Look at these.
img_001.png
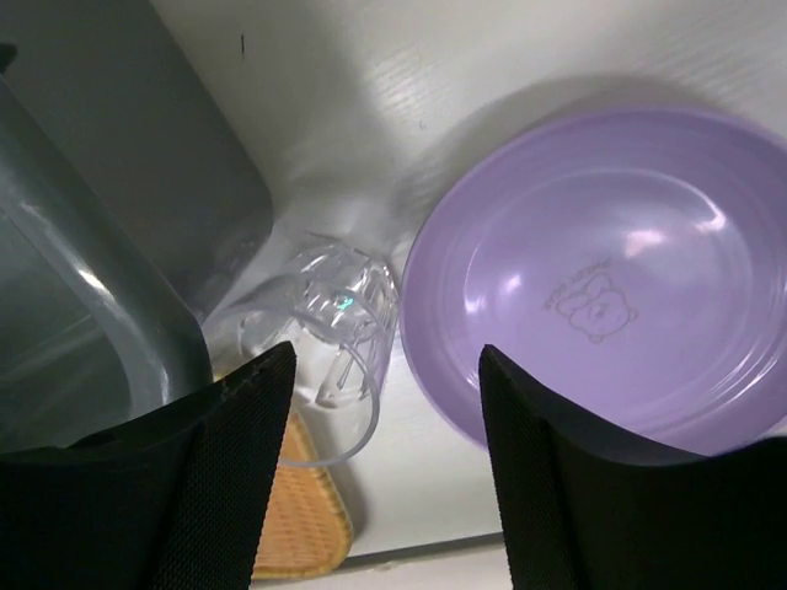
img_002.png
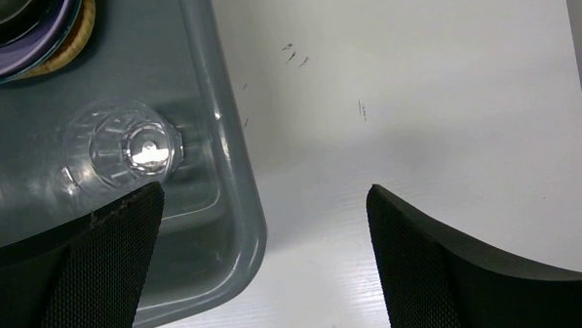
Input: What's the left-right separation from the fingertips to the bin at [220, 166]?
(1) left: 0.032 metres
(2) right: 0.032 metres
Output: 1
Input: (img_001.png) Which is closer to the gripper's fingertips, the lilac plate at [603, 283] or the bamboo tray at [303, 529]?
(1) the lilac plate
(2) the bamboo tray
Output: 1
